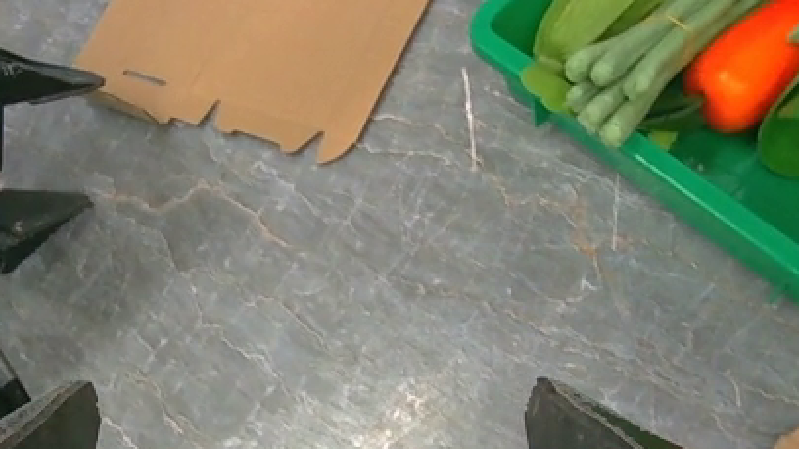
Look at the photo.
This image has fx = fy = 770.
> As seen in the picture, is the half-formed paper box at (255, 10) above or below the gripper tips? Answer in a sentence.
In the picture, the half-formed paper box at (255, 10) is above the gripper tips.
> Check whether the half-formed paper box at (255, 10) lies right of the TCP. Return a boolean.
False
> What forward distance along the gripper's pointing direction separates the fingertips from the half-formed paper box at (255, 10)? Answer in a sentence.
The gripper's remaining advance to be level with the half-formed paper box at (255, 10) is 40.8 centimetres.
